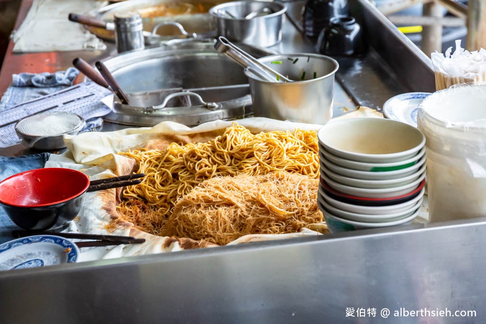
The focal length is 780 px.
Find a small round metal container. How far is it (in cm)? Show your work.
Pixel: (296, 92)
Opposite edges: (251, 97), (333, 81)
Size in pixels = √((333 − 251)² + (97 − 81)²) = 84 px
True size ≈ 13.4 cm
Distance = focal length × true size / size in pixels = 780 × 13.4 / 84 = 124.4 cm
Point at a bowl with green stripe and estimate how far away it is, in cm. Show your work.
Pixel: (372, 174)
Opposite edges: (321, 166), (422, 166)
Size in pixels = 422 − 321 = 101 px
True size ≈ 11.6 cm
Distance = focal length × true size / size in pixels = 780 × 11.6 / 101 = 89.6 cm
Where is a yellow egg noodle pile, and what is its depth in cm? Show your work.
Pixel: (210, 165)
Opposite edges: (117, 207), (316, 136)
Size in pixels = √((316 − 117)² + (207 − 136)²) = 211 px
True size ≈ 31.9 cm
Distance = focal length × true size / size in pixels = 780 × 31.9 / 211 = 117.9 cm
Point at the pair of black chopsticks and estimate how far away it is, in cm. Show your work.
Pixel: (83, 236)
Opposite edges: (12, 233), (143, 242)
Size in pixels = √((143 − 12)² + (242 − 233)²) = 131 px
True size ≈ 16.7 cm
Distance = focal length × true size / size in pixels = 780 × 16.7 / 131 = 99.4 cm
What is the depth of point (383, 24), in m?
1.590
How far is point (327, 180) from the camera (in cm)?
92.0
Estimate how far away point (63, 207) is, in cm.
101.5
